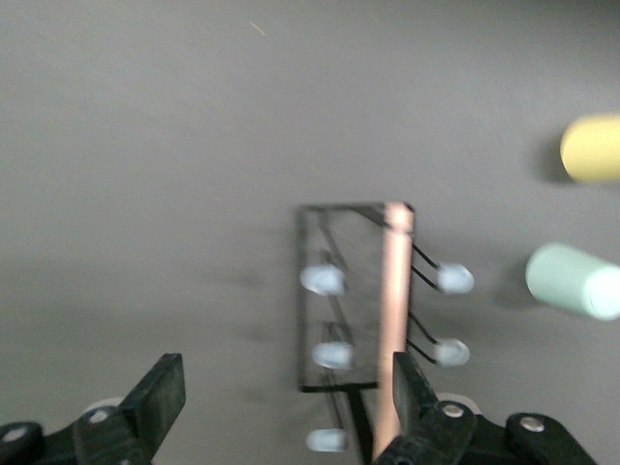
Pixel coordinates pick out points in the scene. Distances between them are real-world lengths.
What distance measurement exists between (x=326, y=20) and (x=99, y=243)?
1.179ft

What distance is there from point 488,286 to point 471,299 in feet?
0.091

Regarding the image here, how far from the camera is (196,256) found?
0.438m

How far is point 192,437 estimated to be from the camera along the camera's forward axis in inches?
18.38

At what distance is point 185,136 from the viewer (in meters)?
0.419

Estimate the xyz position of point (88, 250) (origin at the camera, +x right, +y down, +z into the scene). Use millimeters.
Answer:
(-258, 16, 428)

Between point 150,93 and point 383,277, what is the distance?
339 mm

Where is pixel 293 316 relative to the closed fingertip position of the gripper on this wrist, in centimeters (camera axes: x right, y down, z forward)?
(-1.4, 3.4, 29.2)

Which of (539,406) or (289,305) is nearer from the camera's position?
(289,305)

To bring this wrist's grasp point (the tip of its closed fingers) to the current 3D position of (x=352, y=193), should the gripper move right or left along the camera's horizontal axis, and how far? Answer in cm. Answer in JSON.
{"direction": "right", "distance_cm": 5.6}

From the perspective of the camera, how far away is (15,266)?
0.425 m

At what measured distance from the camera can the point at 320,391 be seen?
471mm

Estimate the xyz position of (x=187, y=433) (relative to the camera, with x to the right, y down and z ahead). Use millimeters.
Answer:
(-157, 246, 466)

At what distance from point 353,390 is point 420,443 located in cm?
41.3

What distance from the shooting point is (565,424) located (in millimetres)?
504

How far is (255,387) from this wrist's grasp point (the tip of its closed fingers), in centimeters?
33.1

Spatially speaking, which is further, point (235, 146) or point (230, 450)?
point (230, 450)

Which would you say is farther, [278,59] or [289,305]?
[289,305]

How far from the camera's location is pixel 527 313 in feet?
1.568

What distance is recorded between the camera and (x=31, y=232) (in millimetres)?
421

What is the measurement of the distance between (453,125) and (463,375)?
1.033ft

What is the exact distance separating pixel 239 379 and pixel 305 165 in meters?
0.272

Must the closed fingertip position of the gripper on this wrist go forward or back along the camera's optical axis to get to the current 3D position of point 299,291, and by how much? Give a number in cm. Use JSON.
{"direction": "forward", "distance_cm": 28.8}

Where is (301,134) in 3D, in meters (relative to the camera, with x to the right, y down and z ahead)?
(-0.013, -0.117, 0.427)

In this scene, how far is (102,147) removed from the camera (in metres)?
0.414
